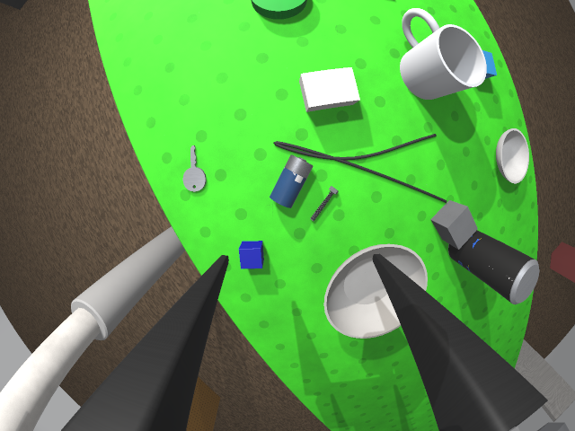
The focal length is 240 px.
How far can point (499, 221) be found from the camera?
28.0 cm

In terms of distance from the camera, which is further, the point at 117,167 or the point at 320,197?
the point at 117,167

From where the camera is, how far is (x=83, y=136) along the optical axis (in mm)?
1075

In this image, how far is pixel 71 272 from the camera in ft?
4.273

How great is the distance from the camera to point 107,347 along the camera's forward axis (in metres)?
1.486

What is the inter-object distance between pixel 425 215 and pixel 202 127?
289 millimetres

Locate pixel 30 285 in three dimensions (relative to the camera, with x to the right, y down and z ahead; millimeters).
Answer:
(-2539, 698, 1355)

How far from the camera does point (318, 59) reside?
0.753 ft

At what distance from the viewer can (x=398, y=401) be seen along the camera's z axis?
1.241ft

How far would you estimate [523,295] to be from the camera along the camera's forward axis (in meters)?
0.160

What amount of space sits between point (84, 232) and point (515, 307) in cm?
205.9

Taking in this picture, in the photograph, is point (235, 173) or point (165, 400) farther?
point (235, 173)

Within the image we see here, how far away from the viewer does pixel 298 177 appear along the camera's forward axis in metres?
0.237

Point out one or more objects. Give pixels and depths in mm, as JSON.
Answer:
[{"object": "cube", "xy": [252, 254], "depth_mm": 258}, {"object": "battery", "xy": [291, 181], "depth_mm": 238}, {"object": "block", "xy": [329, 89], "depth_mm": 214}, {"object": "bolt", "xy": [324, 202], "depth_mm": 263}, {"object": "bowl", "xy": [366, 293], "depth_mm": 296}, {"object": "key", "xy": [194, 174], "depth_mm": 256}]

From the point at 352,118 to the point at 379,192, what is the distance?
0.294 ft

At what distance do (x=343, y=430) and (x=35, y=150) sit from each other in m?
2.352

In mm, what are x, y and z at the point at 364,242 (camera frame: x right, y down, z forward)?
(93, 33, 282)

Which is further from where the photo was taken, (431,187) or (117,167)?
(117,167)
